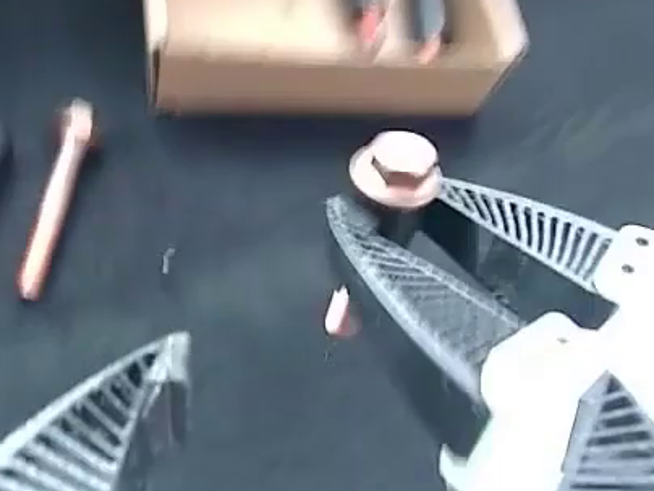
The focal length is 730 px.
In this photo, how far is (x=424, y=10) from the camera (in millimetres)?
342

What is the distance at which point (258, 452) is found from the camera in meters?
0.260

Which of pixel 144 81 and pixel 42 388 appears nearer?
pixel 42 388

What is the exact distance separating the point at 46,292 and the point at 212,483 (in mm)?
90

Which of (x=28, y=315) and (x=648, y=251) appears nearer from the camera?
(x=648, y=251)

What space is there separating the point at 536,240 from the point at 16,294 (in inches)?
6.94

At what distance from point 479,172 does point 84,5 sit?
0.195 metres

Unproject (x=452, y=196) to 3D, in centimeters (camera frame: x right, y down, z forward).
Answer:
(3.3, -1.3, 19.8)

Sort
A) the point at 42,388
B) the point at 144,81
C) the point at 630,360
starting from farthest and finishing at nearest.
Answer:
1. the point at 144,81
2. the point at 42,388
3. the point at 630,360

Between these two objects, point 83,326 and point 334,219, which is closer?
point 334,219

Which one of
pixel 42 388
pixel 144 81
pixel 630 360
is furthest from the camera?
pixel 144 81

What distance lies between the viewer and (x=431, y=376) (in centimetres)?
16.1

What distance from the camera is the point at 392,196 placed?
0.615ft

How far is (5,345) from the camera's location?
0.246 metres

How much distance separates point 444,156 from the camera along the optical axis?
1.137 ft

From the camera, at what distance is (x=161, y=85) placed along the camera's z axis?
0.283 meters

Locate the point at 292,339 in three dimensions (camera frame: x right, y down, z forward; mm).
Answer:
(-13, 36, 283)

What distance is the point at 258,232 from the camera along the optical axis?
30.0cm

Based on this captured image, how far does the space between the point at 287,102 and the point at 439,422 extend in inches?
7.44

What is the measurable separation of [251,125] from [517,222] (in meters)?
0.158

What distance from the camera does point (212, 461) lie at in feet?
0.832

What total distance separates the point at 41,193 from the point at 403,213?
6.07 inches

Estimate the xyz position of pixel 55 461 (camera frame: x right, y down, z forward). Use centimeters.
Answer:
(-3.5, 2.8, 9.2)
